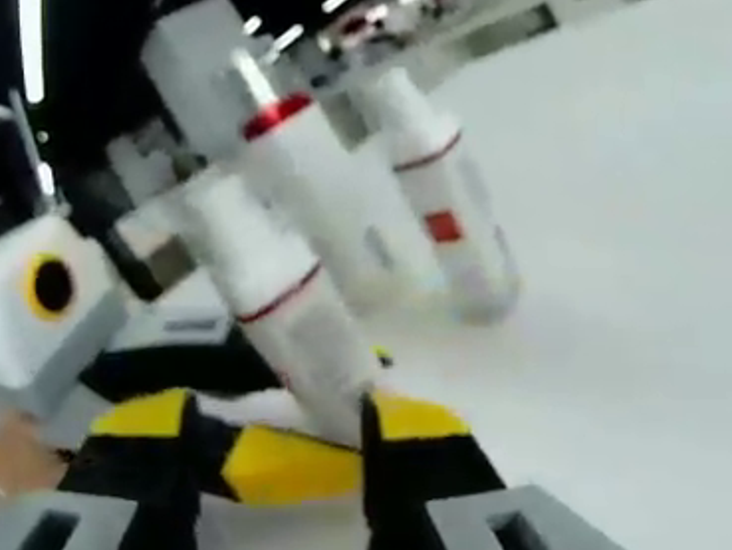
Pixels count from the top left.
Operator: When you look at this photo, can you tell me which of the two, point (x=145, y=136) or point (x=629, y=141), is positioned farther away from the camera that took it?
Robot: point (x=145, y=136)
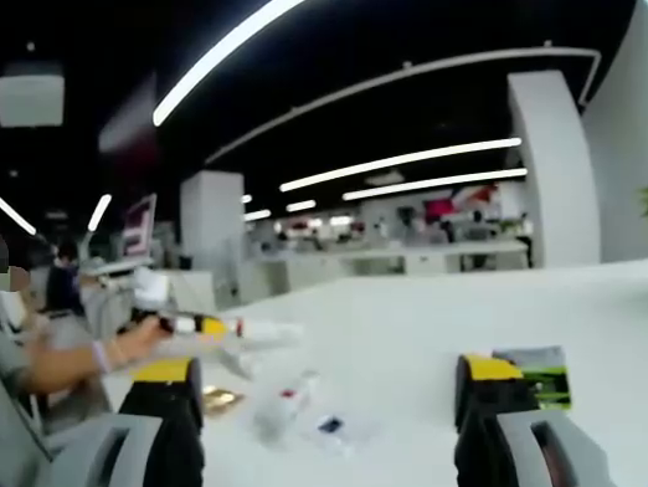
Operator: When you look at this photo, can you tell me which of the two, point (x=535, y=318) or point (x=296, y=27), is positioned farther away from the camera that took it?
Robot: point (x=296, y=27)
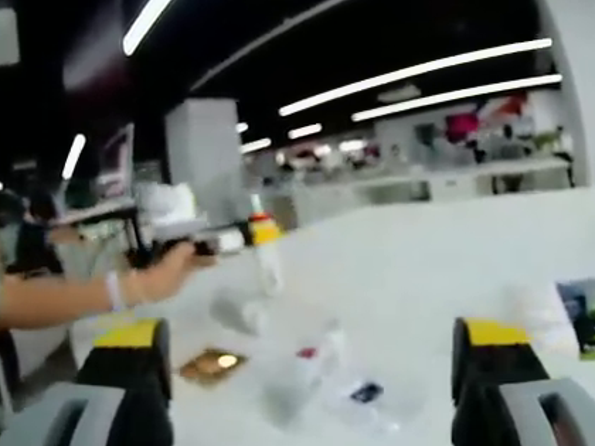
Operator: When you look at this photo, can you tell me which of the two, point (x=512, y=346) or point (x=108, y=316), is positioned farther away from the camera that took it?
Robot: point (x=108, y=316)
